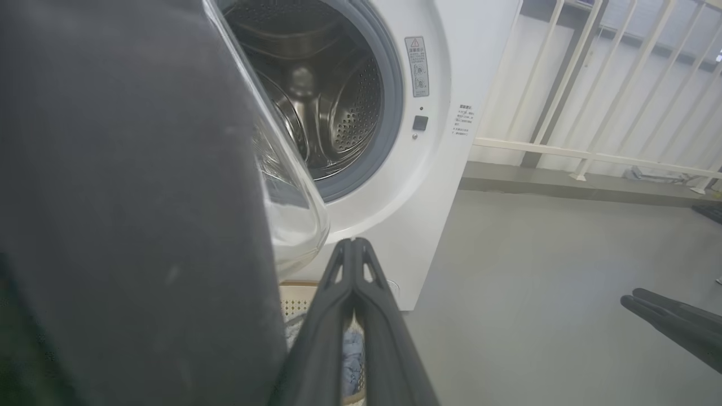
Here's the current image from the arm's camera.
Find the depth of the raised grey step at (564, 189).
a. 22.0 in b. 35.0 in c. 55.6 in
c
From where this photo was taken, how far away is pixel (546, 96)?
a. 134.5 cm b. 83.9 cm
a
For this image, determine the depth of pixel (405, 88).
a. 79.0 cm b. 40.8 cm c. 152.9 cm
b
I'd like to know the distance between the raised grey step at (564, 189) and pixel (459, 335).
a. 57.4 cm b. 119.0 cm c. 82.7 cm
b
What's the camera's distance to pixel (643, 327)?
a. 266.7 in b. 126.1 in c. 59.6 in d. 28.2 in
d
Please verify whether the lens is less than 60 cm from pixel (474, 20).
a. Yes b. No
a
